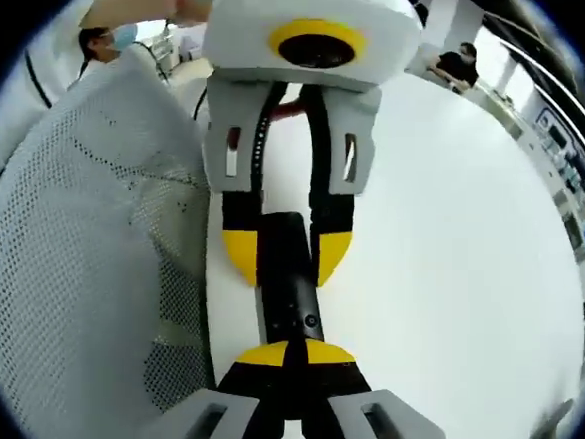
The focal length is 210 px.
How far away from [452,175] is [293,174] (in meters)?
0.239

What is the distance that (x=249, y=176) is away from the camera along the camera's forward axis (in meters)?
0.117

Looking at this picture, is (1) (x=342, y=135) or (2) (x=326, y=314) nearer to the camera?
(1) (x=342, y=135)

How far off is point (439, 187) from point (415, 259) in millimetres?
123

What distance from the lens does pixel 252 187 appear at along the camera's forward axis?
121mm

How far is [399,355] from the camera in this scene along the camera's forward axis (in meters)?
0.127

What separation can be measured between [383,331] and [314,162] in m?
0.136

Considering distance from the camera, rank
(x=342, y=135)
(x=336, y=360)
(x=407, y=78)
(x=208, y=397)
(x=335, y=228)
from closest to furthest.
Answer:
1. (x=208, y=397)
2. (x=336, y=360)
3. (x=342, y=135)
4. (x=335, y=228)
5. (x=407, y=78)

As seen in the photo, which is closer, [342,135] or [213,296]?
[342,135]

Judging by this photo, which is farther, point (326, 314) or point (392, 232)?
point (392, 232)

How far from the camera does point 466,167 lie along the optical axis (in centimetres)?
26.3

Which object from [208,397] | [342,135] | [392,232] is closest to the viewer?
[208,397]

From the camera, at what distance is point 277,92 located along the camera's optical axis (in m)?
0.102

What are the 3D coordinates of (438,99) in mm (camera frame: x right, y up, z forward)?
(420, 363, 432)

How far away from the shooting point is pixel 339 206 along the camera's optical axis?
0.127 m

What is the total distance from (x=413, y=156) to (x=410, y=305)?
203mm

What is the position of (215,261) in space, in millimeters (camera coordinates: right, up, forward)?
(-62, -33, 161)

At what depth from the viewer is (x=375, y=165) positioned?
231 millimetres

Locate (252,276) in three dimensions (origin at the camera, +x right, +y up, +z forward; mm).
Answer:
(-29, -41, 145)

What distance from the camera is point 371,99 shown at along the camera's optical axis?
0.097 metres

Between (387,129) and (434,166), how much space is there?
3.52 inches

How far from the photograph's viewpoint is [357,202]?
7.86 inches

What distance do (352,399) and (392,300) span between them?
0.123m
